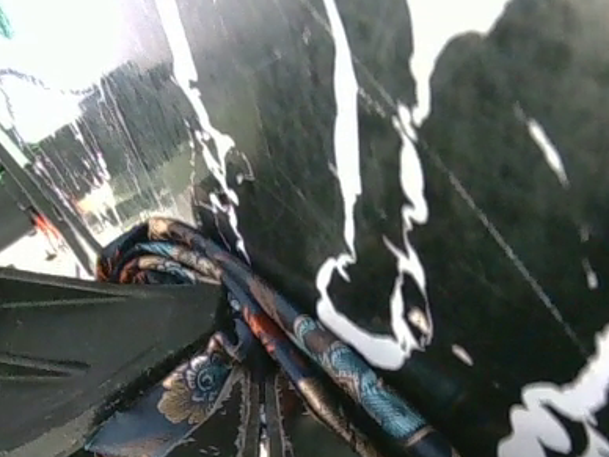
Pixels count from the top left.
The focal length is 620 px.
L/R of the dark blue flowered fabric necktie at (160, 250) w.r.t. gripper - Left.
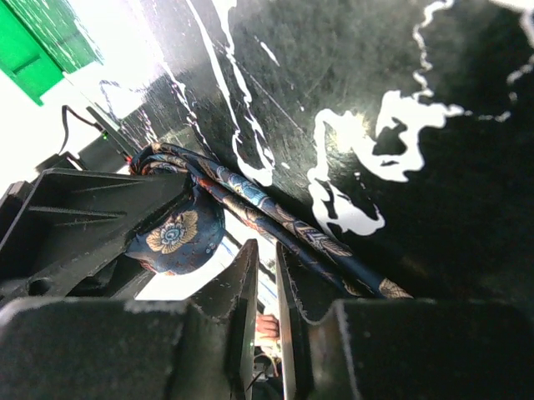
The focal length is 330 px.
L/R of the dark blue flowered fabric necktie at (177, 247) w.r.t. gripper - Left.
